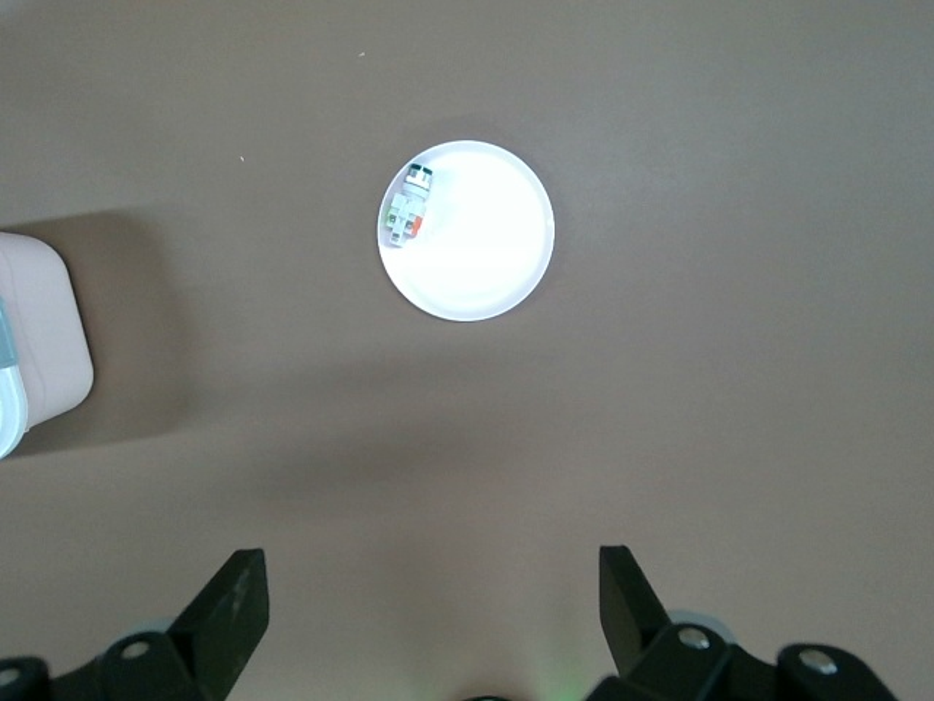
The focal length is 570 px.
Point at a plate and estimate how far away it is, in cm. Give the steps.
Location: (477, 256)
Edge pixels: (465, 140), (465, 320)
Size in the image = 320 - 140 = 180 px
Actual size: about 18.6 cm
Distance = focal length * actual size / size in the image = 570 * 18.6 / 180 = 58.9 cm
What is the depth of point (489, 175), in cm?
59.0
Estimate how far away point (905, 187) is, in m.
0.58
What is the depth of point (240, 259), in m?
0.62
